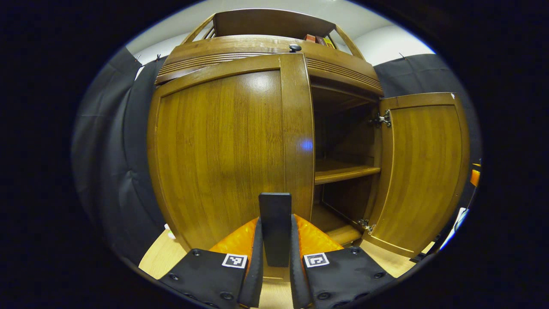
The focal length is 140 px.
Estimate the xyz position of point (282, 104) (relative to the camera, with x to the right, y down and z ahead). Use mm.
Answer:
(9, -66, 144)

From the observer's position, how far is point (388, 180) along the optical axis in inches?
10.84

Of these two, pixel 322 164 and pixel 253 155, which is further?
pixel 322 164

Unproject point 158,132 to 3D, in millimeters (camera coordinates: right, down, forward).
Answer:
(-188, -44, 162)

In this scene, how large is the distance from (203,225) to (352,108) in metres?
0.556

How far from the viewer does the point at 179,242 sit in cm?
19.5

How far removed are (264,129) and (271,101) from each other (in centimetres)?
3.8

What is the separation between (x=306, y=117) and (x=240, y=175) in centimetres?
10.7

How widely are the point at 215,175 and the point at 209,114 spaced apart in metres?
0.089

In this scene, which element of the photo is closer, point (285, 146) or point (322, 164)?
point (285, 146)

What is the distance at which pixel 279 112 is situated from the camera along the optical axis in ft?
0.479

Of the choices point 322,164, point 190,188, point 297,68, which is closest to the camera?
point 297,68

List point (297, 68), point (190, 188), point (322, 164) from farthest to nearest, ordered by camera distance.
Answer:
1. point (322, 164)
2. point (190, 188)
3. point (297, 68)

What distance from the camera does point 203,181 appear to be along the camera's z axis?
16.4 cm

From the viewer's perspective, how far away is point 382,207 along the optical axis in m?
0.284

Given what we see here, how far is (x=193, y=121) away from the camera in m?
0.155

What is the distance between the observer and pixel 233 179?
0.526ft

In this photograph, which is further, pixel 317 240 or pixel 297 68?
pixel 297 68

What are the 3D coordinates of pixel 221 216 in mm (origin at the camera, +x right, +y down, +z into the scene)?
(-75, 98, 170)

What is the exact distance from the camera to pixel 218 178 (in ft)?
0.531

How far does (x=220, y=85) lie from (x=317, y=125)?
1.802 ft

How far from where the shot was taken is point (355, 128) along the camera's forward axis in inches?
16.11
